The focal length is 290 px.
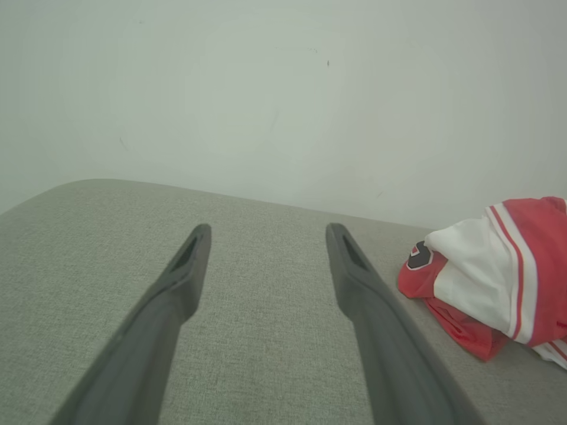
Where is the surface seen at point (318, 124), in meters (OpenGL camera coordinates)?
(0.073, 0.188, -0.620)

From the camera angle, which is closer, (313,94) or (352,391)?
(352,391)

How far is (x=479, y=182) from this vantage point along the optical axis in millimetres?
681

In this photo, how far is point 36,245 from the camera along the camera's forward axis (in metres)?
0.288

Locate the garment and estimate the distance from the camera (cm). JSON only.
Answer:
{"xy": [524, 277], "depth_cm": 24.7}

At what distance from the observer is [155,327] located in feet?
0.218

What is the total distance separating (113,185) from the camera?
1.514 feet

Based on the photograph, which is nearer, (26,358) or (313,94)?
(26,358)

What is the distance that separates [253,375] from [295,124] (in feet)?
1.696

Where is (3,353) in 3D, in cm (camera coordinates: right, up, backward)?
(-20.4, -10.3, -18.0)

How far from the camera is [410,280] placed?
319 mm

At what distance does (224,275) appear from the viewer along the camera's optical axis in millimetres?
291

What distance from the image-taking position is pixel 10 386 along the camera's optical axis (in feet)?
0.539

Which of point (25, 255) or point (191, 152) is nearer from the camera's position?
point (25, 255)

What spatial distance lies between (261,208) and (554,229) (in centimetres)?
35.2

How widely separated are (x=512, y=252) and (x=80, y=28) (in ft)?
2.512

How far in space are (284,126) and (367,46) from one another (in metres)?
0.218

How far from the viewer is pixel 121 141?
0.608 metres
